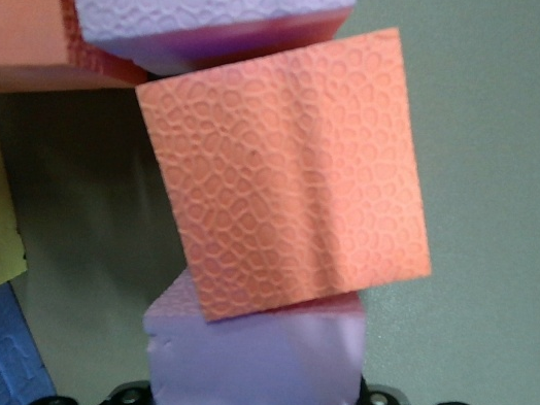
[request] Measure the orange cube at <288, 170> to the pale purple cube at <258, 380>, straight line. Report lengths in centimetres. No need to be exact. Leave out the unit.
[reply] 6
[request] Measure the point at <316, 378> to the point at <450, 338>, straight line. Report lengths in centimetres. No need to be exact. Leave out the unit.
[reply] 9
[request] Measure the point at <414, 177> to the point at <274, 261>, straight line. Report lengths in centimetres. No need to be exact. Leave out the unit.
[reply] 4
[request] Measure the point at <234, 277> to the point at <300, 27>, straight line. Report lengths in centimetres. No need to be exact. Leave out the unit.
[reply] 6
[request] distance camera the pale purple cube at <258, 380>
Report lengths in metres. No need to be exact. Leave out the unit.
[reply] 0.11
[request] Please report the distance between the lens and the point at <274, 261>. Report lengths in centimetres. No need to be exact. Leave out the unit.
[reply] 9
